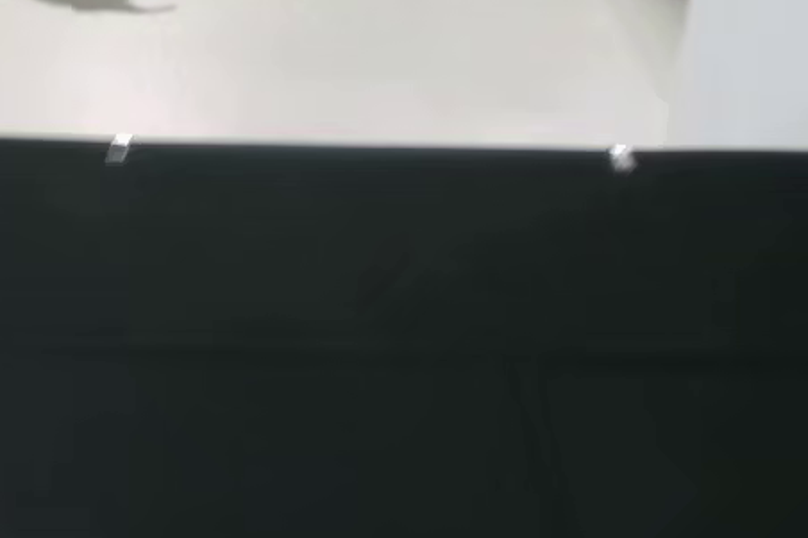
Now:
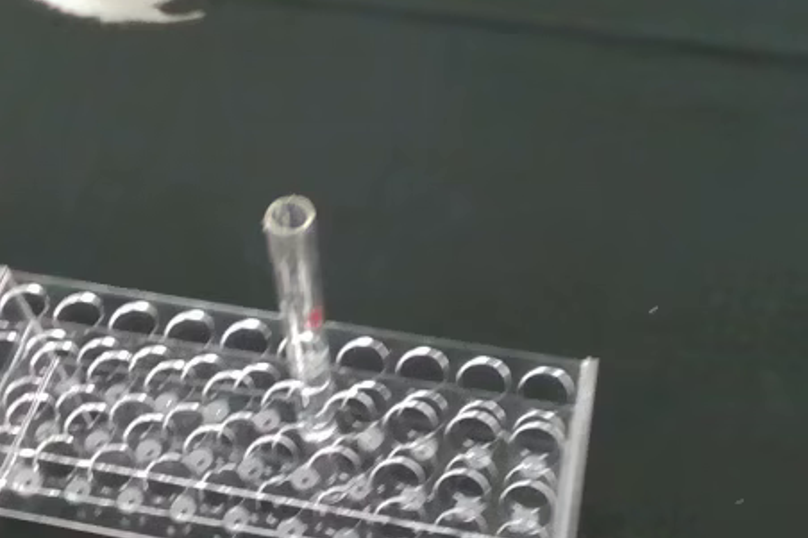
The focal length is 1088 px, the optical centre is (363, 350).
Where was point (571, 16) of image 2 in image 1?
[193, 330]
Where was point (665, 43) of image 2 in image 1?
[262, 343]
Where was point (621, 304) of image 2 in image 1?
[240, 527]
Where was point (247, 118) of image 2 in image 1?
out of view
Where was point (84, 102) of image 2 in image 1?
out of view
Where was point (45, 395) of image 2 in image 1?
out of view
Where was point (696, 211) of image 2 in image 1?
[290, 456]
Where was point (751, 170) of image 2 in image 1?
[327, 424]
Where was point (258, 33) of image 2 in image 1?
out of view
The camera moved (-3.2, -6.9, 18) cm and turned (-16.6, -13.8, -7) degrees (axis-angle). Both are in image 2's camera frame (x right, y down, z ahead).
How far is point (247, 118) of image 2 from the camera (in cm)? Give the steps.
Match in image 1: out of view, so can't triangulate
Depth by eye ≈ 60.4 cm
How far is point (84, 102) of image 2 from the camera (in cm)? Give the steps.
Match in image 1: out of view, so can't triangulate
Depth by eye ≈ 61.7 cm
